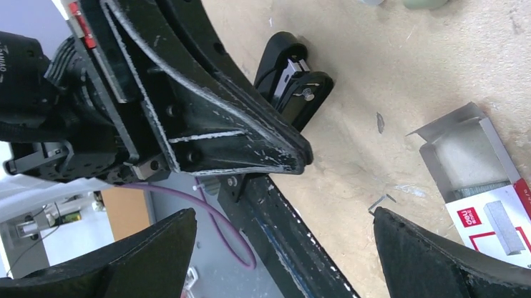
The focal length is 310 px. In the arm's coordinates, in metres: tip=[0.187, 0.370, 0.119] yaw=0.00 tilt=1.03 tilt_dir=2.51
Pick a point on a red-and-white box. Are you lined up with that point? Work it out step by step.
Red-and-white box: pixel (502, 225)
Spot straight below the gripper: (410, 187)
Gap right in the picture ≈ 0.061 m
Gap up in the picture ≈ -0.001 m
Picture right, in the arm's axes = (cos(yaw), sin(yaw)) = (cos(0.00), sin(0.00)) = (1.000, 0.000)
Picture up, in the arm's axes = (-sin(yaw), cos(yaw)) = (0.000, 1.000)
Move = gap right × picture right + gap up × picture up = 0.061 × (1.000, 0.000) + (-0.001) × (0.000, 1.000) = (0.061, -0.001) m
Goal = tip + move = (0.187, 0.370) + (0.061, -0.001) = (0.248, 0.369) m
Length of the move = √(0.061² + (-0.001)²) = 0.061 m
Lined up (within 0.02 m)? 0.061 ≥ 0.02, so no
